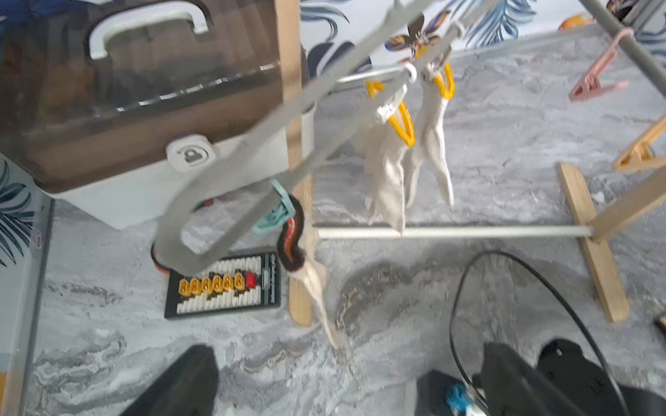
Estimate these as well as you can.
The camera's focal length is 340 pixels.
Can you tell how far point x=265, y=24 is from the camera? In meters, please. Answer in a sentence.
In this image, the depth of point x=265, y=24 is roughly 0.385 metres.
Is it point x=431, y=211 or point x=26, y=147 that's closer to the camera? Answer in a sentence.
Of the two, point x=431, y=211 and point x=26, y=147, the one nearest the camera is point x=26, y=147.
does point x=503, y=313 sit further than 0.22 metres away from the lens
yes
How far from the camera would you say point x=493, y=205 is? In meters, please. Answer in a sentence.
From where the picture was taken, point x=493, y=205 is about 0.523 metres away.
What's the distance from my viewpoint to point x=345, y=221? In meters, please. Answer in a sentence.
Along the camera's viewing axis, point x=345, y=221 is 0.521 metres out.
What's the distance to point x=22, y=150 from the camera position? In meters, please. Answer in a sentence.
The camera's distance to point x=22, y=150 comes out to 0.350 metres.
